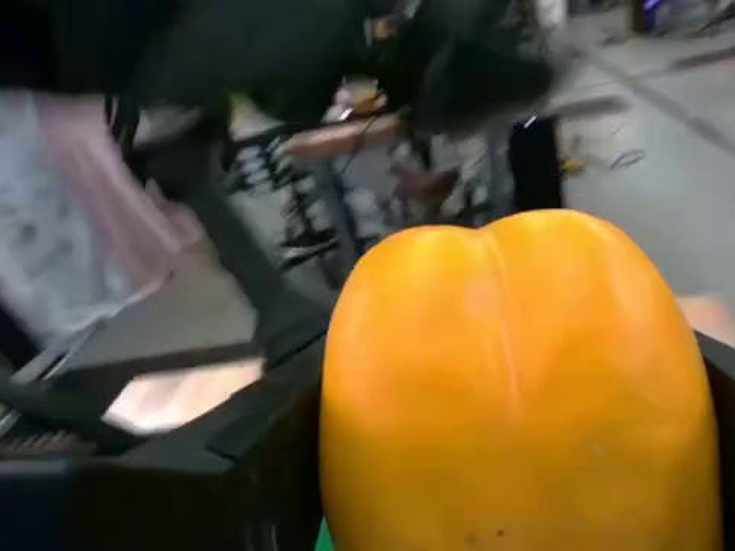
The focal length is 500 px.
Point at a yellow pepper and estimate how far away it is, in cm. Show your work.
Position in the image: (516, 381)
Endpoints: (323, 380), (706, 380)
Apparent size = 706 - 323 = 383 px
Physical size ~ 6.0 cm
Depth = focal length * physical size / apparent size = 500 * 6.0 / 383 = 7.8 cm
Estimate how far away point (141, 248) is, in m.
2.858
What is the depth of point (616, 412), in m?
0.069
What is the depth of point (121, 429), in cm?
46.5
